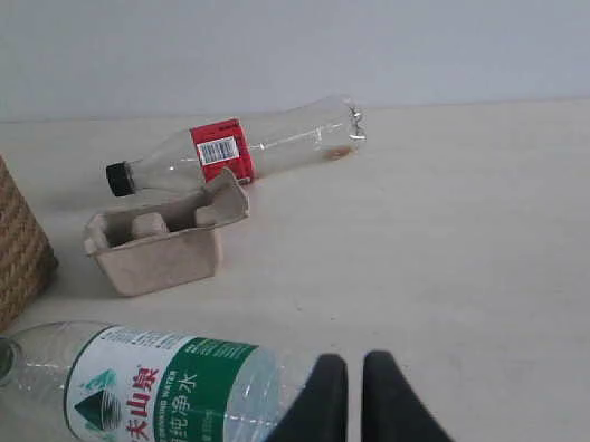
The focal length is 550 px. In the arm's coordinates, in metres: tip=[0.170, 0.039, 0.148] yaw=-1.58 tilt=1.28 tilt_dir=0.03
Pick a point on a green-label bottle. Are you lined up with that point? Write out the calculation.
Green-label bottle: at (146, 397)
Where the gripper would land if lowered vertically: below the image
Error right in the image: about -0.113 m
Error up in the image: about 0.094 m
Image right, in the arm's axes = (cos(yaw), sin(yaw)) = (cos(-1.58), sin(-1.58)) = (-0.009, -1.000)
Image up, in the arm's axes = (-sin(yaw), cos(yaw)) = (1.000, -0.009)
Move = error right * image right + error up * image up = -0.113 * (-0.009, -1.000) + 0.094 * (1.000, -0.009) = (0.095, 0.112) m
Goal = tip + move = (0.170, 0.039) + (0.095, 0.112) = (0.265, 0.151) m
Length of the move = sqrt(0.095^2 + 0.112^2) = 0.147 m
Lined up (within 0.02 m)? 0.147 >= 0.02, so no
